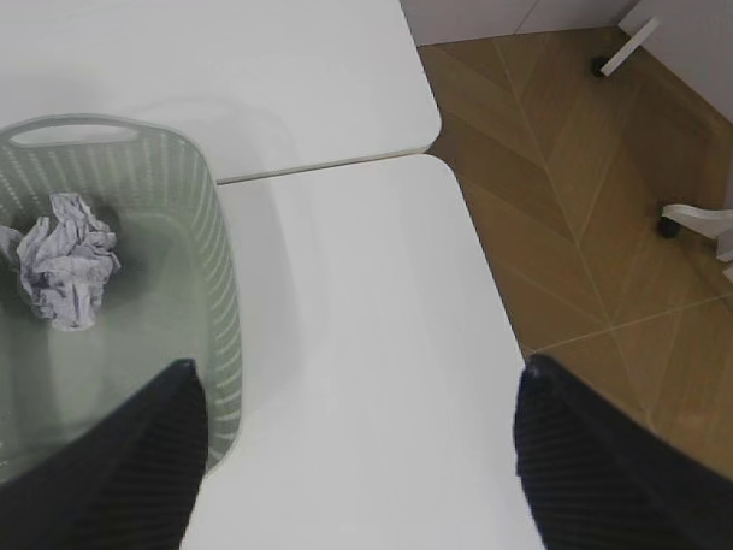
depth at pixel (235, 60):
485 millimeters
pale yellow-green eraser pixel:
not visible
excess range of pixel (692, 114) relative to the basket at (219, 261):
1159 millimeters
